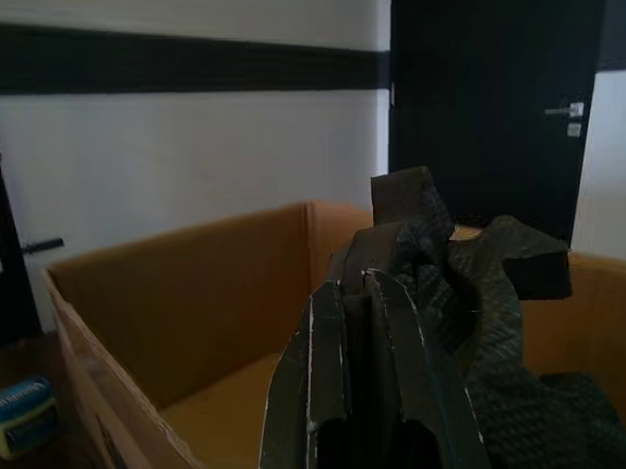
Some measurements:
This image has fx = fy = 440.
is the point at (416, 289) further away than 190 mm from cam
no

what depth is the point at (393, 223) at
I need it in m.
approx. 0.139 m

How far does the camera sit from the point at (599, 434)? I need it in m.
approx. 0.105 m

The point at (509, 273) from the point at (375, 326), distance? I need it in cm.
approx. 6.3 cm

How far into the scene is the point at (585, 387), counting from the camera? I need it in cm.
approx. 11.9 cm

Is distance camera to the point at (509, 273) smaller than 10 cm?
no

